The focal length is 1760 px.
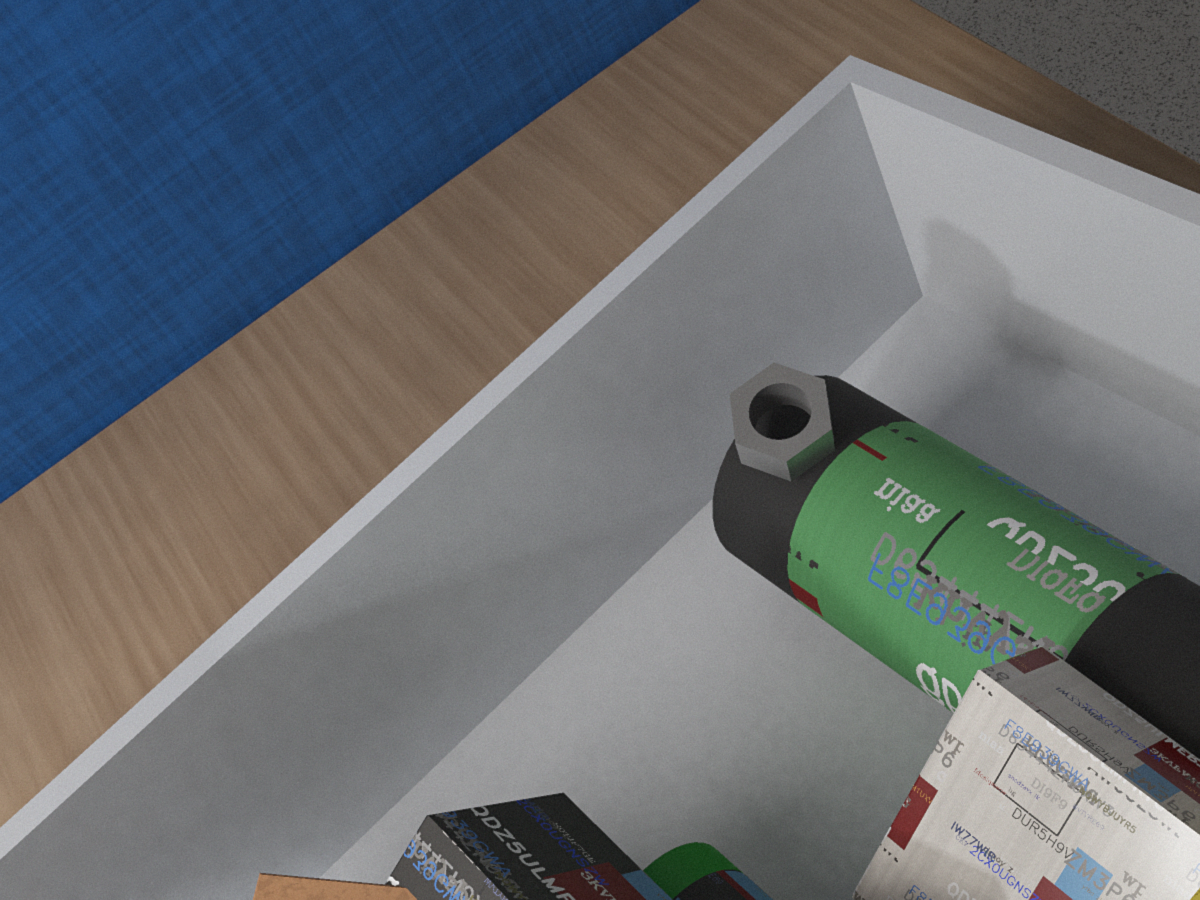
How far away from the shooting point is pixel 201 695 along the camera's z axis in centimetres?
58.4

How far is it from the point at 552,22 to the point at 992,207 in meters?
0.334

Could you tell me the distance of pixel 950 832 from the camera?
489mm

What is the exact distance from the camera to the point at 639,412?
2.150ft

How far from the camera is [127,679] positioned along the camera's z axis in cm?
76.5

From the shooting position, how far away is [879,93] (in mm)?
638

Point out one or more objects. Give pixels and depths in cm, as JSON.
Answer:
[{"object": "nut", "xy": [772, 395], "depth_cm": 59.9}]

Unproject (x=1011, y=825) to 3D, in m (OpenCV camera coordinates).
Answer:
(0.111, 0.101, 0.476)

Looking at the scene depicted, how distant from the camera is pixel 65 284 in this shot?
0.837m

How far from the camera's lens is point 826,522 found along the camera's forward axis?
1.923ft

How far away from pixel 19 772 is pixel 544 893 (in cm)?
35.7

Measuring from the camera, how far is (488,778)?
659 millimetres

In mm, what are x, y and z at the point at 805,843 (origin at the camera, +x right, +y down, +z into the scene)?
(69, 133, 595)

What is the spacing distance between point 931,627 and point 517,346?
30.8 centimetres

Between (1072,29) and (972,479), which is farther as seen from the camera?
(1072,29)

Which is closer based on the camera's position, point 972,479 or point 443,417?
point 972,479

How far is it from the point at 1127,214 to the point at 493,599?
260 millimetres

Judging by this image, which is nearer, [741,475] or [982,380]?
[741,475]
